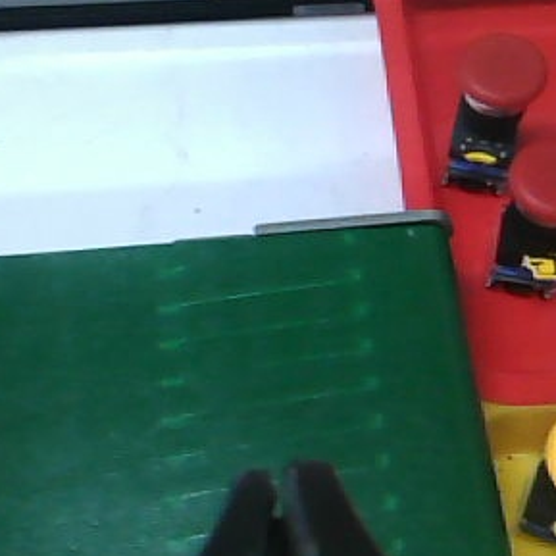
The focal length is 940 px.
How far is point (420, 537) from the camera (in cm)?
32.3
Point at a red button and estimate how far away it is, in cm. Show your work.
Pixel: (503, 64)
Opposite edges: (464, 55), (542, 87)
Size in pixels = sqrt((542 - 464)^2 + (87 - 55)^2) = 84 px
Real size ≈ 3.5 cm
Depth = focal length * real size / size in pixels = 940 * 3.5 / 84 = 39.2 cm
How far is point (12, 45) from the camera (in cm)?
50.4
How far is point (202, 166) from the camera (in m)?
0.47
